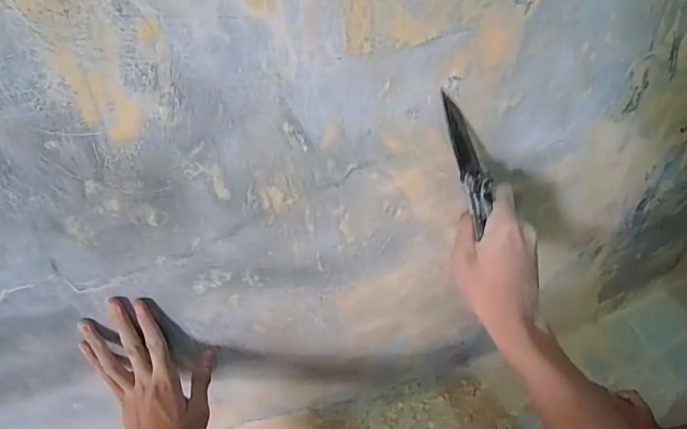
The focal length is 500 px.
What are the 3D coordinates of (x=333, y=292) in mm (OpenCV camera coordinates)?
(-11, 77, 492)

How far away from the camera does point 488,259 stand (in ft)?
1.296

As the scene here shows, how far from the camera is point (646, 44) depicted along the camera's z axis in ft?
1.271

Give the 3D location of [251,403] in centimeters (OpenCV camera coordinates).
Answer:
(-12.5, 24.0, 60.2)

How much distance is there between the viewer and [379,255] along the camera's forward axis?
0.477m

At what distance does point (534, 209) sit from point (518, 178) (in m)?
0.066

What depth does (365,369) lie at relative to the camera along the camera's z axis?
0.627 m

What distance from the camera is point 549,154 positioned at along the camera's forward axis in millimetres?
451

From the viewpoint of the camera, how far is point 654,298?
848 mm

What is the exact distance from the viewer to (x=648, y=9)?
0.355 m

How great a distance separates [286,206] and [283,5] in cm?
16.5

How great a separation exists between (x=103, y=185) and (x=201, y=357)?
0.741ft

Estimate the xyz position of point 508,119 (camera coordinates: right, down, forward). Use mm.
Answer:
(139, -82, 402)

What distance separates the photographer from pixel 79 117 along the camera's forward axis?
28.9 cm

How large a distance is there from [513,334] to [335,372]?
0.292 metres

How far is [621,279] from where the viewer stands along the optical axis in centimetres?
75.2

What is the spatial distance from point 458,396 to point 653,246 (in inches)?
15.93
